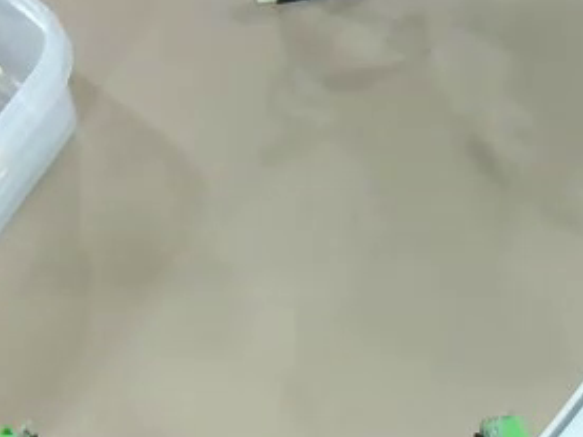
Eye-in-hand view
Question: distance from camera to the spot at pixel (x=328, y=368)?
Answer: 47.2 centimetres

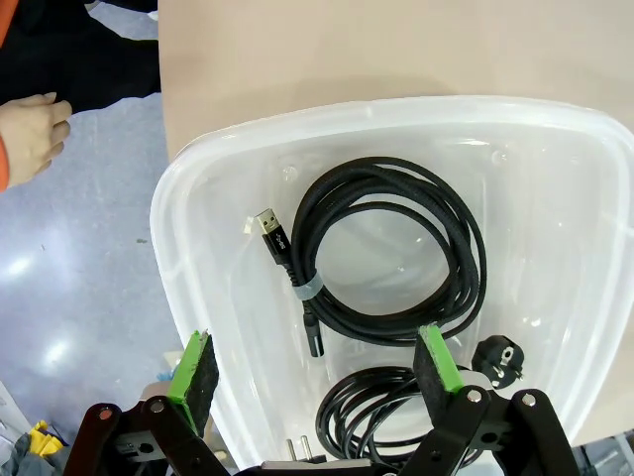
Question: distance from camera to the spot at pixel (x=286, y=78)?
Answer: 20.9 centimetres

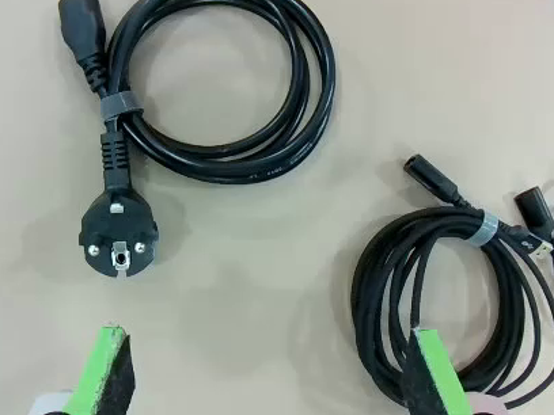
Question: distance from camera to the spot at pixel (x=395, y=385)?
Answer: 25.0 centimetres

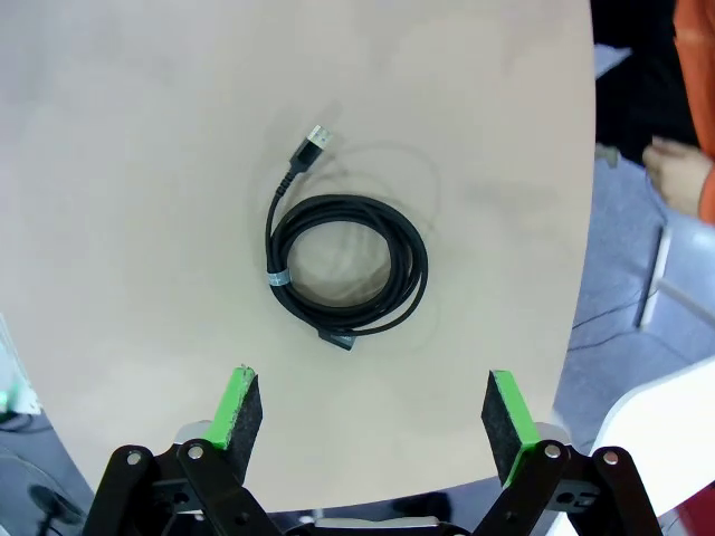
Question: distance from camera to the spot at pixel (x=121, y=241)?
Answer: 29.6 centimetres

